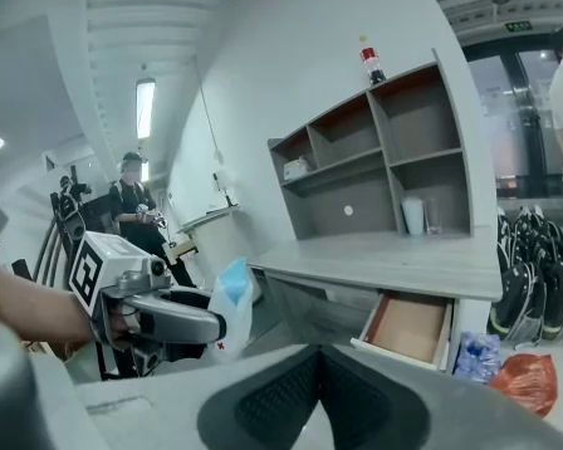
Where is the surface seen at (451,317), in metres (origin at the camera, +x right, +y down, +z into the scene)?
(0.394, 0.213, 0.300)

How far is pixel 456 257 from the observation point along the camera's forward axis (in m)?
0.356

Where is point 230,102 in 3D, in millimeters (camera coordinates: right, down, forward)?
(-456, -1029, 1511)

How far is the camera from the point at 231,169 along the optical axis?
1803 millimetres

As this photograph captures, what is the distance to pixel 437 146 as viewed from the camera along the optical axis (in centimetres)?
52.3

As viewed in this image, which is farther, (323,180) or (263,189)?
(263,189)

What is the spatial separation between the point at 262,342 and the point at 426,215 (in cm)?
112.9

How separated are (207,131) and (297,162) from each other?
1.486 metres

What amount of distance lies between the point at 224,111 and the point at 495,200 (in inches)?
77.72

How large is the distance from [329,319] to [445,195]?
84.2cm

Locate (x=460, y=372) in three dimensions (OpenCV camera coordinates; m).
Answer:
(0.667, 0.565, 0.391)

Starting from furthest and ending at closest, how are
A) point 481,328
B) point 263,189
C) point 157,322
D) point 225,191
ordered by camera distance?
point 225,191 > point 263,189 > point 481,328 > point 157,322

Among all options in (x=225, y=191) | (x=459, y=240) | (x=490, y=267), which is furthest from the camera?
(x=225, y=191)

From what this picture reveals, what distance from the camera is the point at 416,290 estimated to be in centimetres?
31.9

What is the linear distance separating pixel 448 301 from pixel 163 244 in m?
2.230

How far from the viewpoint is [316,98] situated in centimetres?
88.1

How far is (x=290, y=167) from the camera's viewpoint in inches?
41.01

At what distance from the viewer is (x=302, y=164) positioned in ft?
3.301

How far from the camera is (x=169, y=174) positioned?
431.6cm

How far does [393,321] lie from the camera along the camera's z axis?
0.413 metres

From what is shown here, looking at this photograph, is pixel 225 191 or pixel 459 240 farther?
pixel 225 191

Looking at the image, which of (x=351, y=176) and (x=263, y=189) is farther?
(x=263, y=189)

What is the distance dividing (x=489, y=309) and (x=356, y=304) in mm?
710
